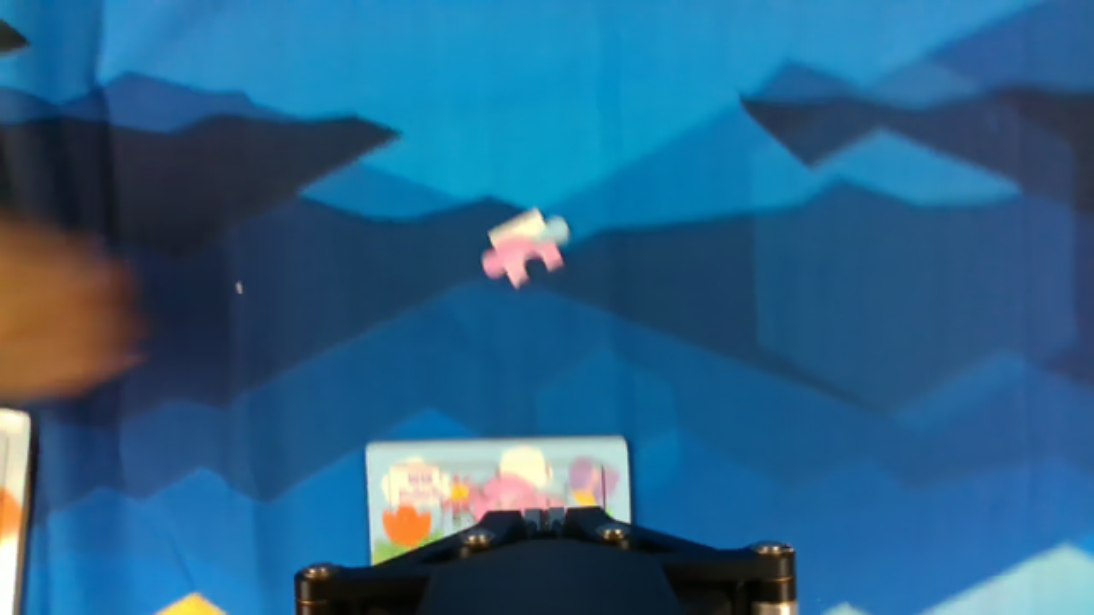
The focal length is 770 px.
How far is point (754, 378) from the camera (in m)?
0.432
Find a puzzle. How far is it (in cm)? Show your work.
Pixel: (441, 480)
Endpoints: (368, 503), (627, 489)
Size in pixels = sqrt((627 - 368)^2 + (503 - 489)^2) = 259 px
Actual size ≈ 15.0 cm
Depth = focal length * actual size / size in pixels = 770 * 15.0 / 259 = 44.6 cm
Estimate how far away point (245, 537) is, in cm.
45.4
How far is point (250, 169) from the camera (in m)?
0.431
